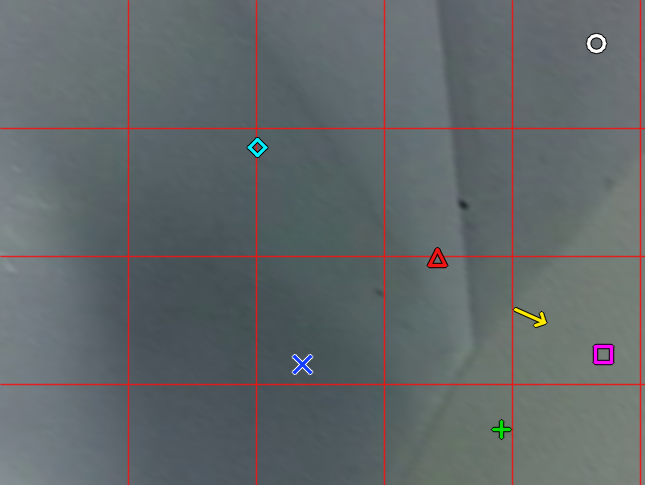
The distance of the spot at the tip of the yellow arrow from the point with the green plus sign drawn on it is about 0.5 in.
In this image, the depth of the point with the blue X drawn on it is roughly 4.6 in.
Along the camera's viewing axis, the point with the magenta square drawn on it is 3.6 in out.
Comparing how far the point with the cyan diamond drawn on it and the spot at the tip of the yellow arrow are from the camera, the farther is the point with the cyan diamond drawn on it.
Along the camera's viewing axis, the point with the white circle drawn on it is 3.6 in out.
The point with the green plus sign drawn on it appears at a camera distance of 3.8 in.
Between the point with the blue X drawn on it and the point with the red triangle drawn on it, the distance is 1.0 in.
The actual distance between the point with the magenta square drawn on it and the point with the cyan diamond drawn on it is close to 2.1 in.
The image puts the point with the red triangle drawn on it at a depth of 4.1 in.
